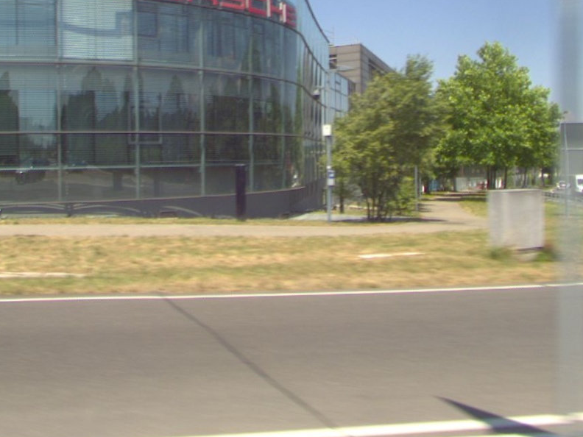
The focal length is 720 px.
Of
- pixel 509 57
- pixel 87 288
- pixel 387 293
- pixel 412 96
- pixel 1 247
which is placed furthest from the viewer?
pixel 509 57

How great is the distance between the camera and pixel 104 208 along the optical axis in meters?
23.9

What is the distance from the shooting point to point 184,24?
24861mm

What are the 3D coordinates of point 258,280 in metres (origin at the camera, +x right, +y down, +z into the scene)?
(-0.50, 0.87, 10.68)

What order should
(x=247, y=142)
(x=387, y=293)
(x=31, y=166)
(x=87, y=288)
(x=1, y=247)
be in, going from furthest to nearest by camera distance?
1. (x=247, y=142)
2. (x=31, y=166)
3. (x=1, y=247)
4. (x=387, y=293)
5. (x=87, y=288)

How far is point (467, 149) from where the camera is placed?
6932 centimetres

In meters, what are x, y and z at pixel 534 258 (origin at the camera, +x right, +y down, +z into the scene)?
(4.59, 0.71, 14.72)

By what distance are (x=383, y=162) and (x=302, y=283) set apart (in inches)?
556

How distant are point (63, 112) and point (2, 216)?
3743mm

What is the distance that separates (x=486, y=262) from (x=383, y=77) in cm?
1259

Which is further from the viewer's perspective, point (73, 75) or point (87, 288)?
point (73, 75)

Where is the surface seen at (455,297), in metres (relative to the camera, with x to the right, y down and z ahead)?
(2.08, 0.96, 9.84)

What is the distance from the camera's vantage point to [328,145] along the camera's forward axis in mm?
21757

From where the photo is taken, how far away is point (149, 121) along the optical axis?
948 inches

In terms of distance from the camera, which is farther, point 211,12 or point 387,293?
point 211,12

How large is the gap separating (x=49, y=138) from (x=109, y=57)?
333cm

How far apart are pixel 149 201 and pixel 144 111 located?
308 cm

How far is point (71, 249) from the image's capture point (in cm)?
1284

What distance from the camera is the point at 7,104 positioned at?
22.6 m

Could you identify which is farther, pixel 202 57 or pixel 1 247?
pixel 202 57

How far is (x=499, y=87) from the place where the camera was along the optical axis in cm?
6779

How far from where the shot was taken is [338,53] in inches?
2694

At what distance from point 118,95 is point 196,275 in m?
15.2
